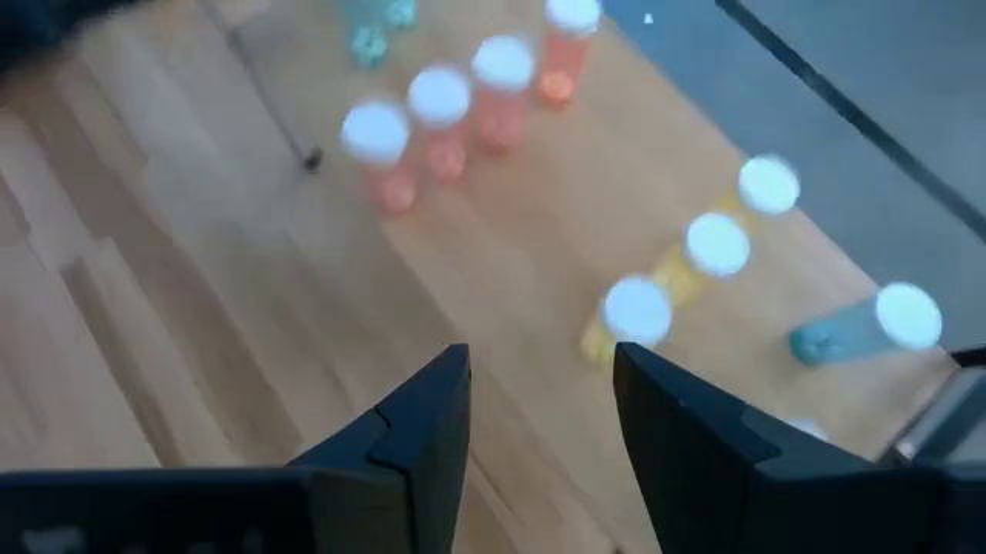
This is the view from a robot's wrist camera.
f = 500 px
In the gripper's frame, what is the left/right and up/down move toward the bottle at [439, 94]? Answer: About 39 mm left and 54 mm up.
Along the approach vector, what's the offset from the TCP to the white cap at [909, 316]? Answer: 85 mm.
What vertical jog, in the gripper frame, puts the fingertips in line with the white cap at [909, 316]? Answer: Go 29 mm down.
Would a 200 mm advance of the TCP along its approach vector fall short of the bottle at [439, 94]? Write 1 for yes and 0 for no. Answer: 0
